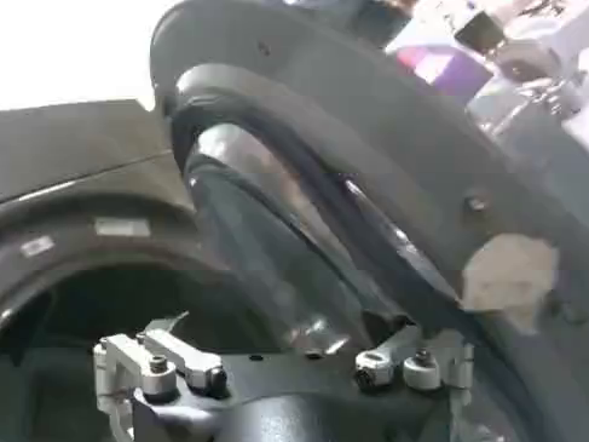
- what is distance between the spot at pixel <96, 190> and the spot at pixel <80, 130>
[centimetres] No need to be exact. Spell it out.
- Twelve centimetres.
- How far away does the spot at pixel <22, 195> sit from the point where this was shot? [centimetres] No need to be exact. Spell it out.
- Forty-six centimetres.
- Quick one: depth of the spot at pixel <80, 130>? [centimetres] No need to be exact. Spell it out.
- Fifty-nine centimetres.
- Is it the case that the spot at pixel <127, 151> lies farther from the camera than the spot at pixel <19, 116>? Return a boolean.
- True
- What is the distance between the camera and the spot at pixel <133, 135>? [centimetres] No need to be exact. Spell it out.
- Sixty-eight centimetres.
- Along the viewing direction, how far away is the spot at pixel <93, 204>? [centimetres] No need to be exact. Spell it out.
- Fifty-three centimetres.
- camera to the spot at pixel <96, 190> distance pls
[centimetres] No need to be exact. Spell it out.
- Fifty-four centimetres.
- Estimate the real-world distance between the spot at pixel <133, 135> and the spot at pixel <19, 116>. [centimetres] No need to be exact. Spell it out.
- Eighteen centimetres.
